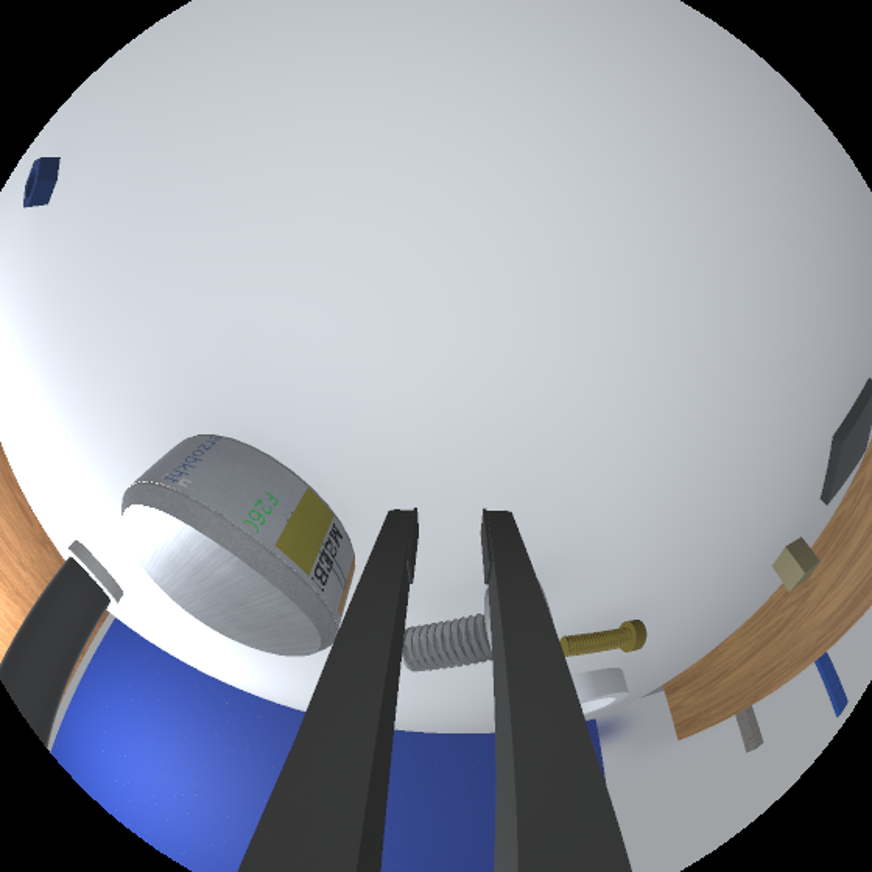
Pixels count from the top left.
The lateral correction needed for the bolt located at (606, 640) is to the right.
The lateral correction needed for the can is to the left.
The lateral correction needed for the spot at pixel (564, 253) is to the right.
The lateral correction needed for the spot at pixel (626, 481) is to the right.
Your fingertips get to the spot at pixel (436, 601) if you move the hand zero centimetres left, six centimetres down and one centimetre forward.
In my own camera frame, to point at the bolt located at (606, 640) I have to go down.
Judging by the wrist camera, the tool tip reaches alignment with the spot at pixel (564, 253) by moving up.
